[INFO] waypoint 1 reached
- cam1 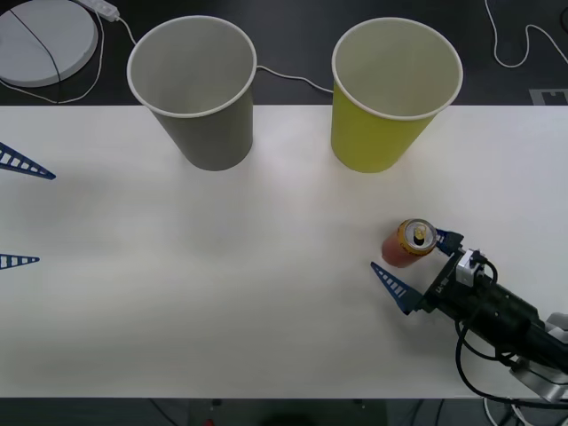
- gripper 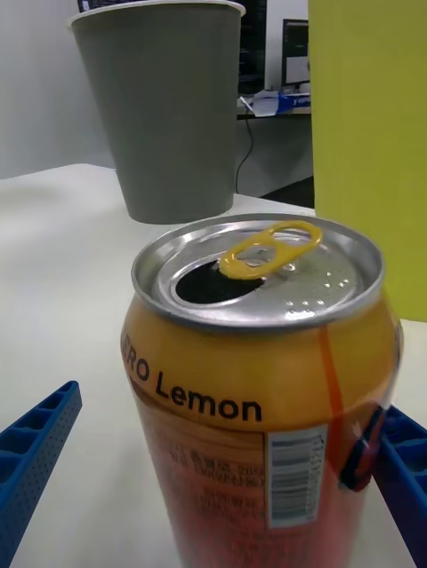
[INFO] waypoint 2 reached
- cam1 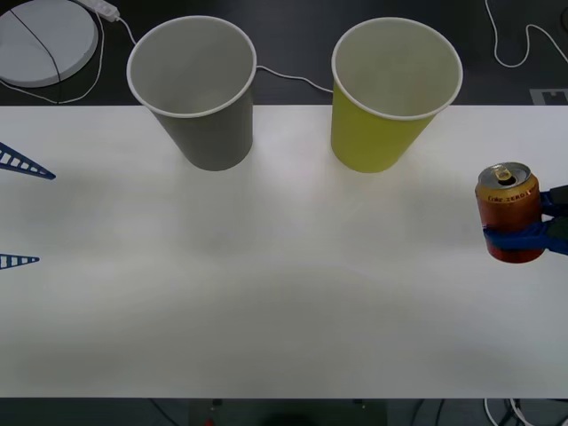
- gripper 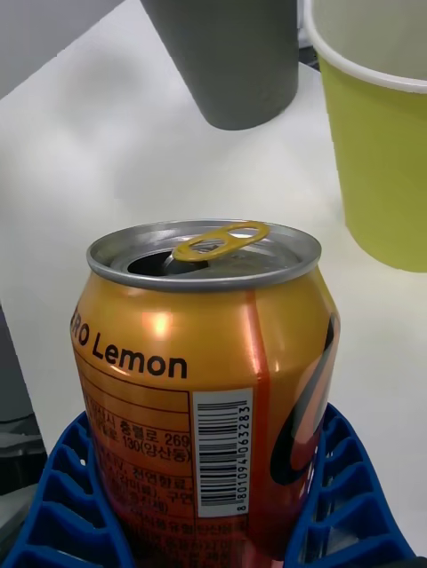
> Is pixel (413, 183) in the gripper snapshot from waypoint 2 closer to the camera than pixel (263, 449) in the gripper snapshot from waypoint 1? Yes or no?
no
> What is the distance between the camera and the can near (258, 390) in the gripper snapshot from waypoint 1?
6 centimeters
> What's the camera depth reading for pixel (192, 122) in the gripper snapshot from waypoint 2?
59 centimeters
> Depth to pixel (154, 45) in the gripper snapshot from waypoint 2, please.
75 centimeters
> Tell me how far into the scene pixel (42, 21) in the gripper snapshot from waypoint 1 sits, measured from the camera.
133 centimeters
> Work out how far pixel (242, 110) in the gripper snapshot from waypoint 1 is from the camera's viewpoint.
234 centimeters
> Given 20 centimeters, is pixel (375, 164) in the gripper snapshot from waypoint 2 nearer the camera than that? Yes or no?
no
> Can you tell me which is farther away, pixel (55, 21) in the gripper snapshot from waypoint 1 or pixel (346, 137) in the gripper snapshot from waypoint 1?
pixel (55, 21) in the gripper snapshot from waypoint 1
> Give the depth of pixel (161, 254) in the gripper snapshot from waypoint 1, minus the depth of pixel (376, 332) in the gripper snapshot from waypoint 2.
-25 centimeters
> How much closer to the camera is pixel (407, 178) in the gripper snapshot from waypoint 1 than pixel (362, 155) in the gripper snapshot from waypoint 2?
5 centimeters
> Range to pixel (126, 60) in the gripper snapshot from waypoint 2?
76 centimeters
